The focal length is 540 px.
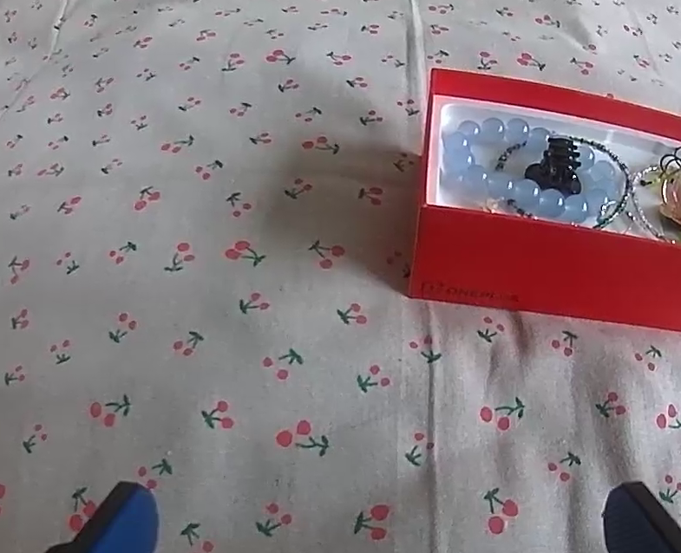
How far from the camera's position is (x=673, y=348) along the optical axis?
20.3 centimetres

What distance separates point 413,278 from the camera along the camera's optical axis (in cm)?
21.4

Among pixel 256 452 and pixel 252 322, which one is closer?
pixel 256 452

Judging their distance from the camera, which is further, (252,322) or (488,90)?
(488,90)

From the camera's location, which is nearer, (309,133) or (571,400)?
(571,400)

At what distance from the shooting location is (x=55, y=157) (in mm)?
282

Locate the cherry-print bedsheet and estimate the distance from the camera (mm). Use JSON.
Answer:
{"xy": [243, 331], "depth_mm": 209}

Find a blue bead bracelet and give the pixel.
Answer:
(478, 158)

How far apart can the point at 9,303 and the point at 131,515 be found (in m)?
0.183

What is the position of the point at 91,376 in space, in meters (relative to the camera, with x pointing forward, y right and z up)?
(0.201, -0.103, -0.039)

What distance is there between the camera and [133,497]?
9.3cm

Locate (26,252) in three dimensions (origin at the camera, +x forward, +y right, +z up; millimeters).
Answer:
(239, -160, 16)

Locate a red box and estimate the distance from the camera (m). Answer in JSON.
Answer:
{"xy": [599, 291], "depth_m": 0.199}

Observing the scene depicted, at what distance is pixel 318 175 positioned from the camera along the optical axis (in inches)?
10.09

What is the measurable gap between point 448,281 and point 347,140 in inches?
3.99

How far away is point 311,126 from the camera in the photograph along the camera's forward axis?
27.8 cm

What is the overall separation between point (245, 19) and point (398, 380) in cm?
28.4

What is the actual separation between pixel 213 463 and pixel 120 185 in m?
0.156

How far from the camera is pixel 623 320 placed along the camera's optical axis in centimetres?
21.1

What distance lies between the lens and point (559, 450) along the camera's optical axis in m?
0.186
